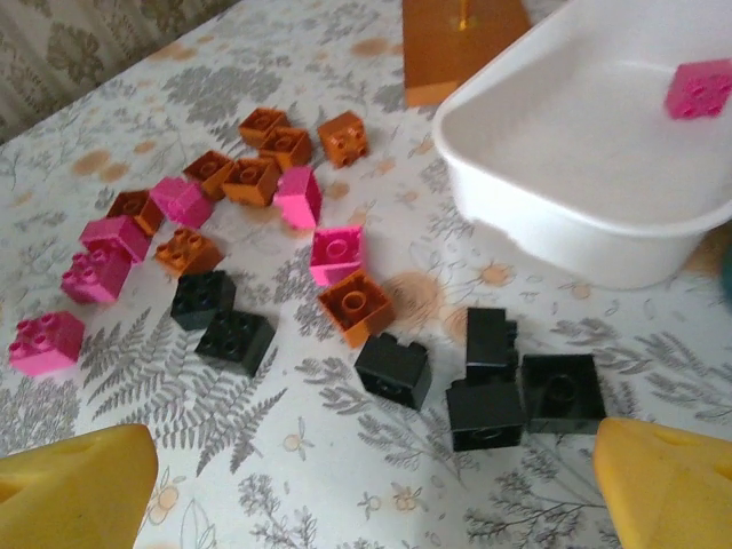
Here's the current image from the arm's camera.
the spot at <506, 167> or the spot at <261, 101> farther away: The spot at <261, 101>
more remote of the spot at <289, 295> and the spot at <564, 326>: The spot at <289, 295>
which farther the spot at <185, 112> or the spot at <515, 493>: The spot at <185, 112>
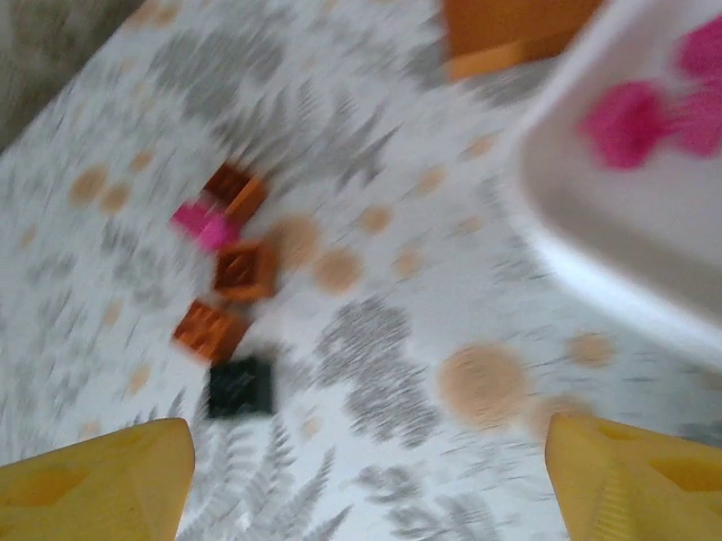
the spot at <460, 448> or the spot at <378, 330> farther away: The spot at <378, 330>
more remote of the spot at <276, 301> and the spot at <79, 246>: The spot at <79, 246>
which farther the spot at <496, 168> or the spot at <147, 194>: The spot at <147, 194>
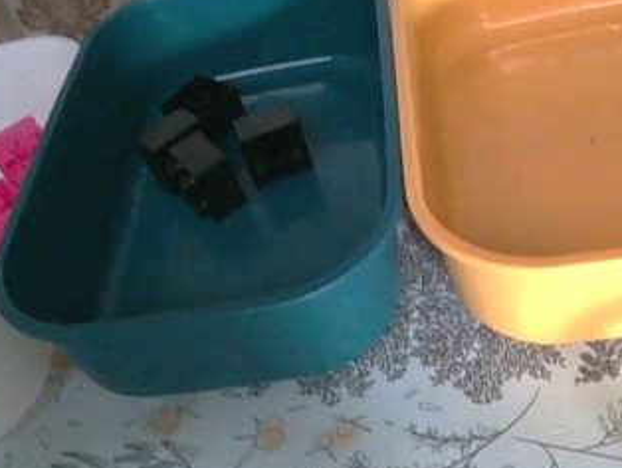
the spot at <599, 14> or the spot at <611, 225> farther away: The spot at <599, 14>
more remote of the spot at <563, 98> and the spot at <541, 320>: The spot at <563, 98>
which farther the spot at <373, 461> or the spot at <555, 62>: The spot at <555, 62>
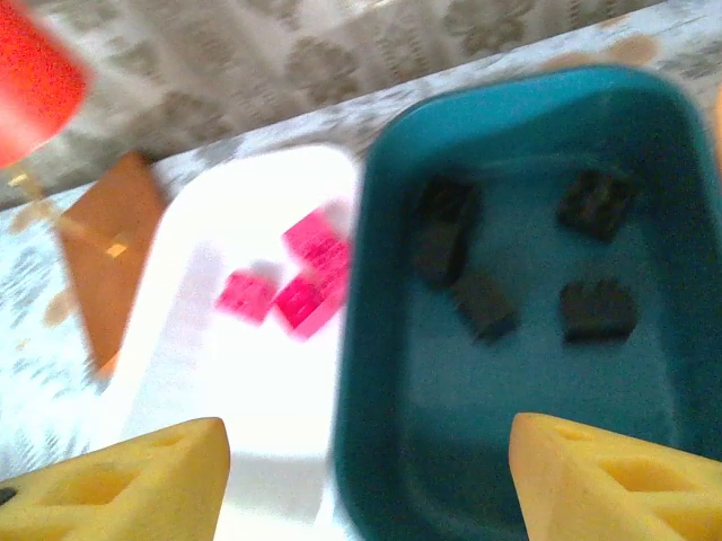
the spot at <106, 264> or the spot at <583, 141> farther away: The spot at <106, 264>
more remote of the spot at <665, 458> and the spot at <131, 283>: The spot at <131, 283>
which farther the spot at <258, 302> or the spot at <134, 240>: The spot at <134, 240>
